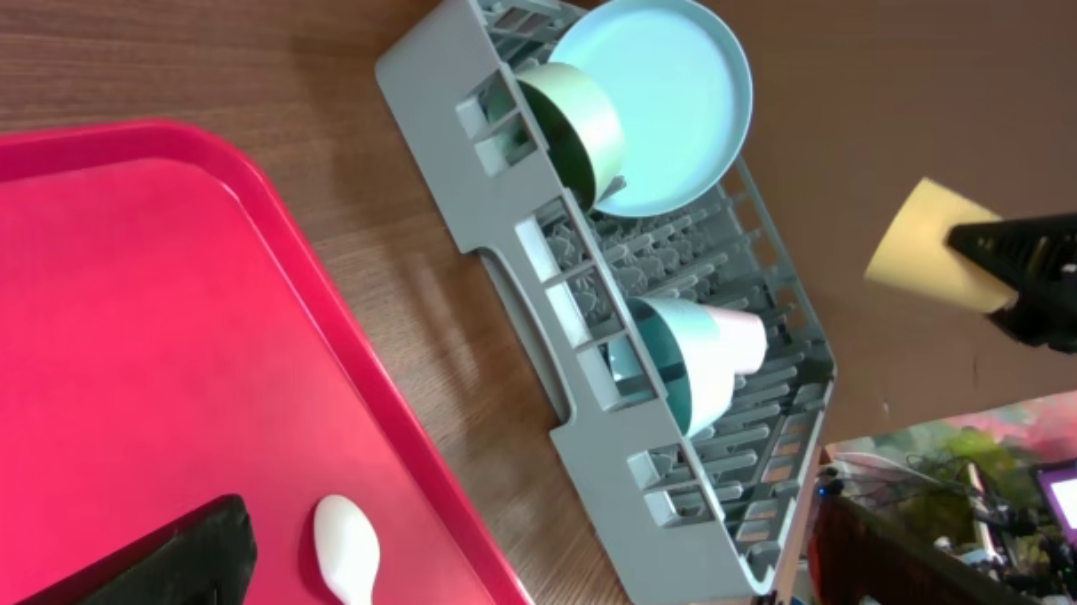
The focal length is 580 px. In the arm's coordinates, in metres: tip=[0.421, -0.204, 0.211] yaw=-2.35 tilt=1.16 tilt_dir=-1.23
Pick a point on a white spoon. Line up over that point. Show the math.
White spoon: at (345, 531)
Going straight down, the gripper lands at: (151, 591)
Gap right in the image ≈ 0.076 m
Gap up in the image ≈ 0.033 m
Image right, in the arm's axes = (cos(yaw), sin(yaw)) = (cos(-2.35), sin(-2.35)) = (-0.703, -0.711)
Image up, in the arm's axes = (-sin(yaw), cos(yaw)) = (0.711, -0.703)
Move = gap right * image right + gap up * image up = 0.076 * (-0.703, -0.711) + 0.033 * (0.711, -0.703) = (-0.030, -0.077) m
Goal = tip + move = (0.421, -0.204) + (-0.030, -0.077) = (0.391, -0.281) m
Distance to move = sqrt((-0.030)^2 + (-0.077)^2) = 0.083 m
Lined up before moving (within 0.02 m)? 0.083 >= 0.02, so no
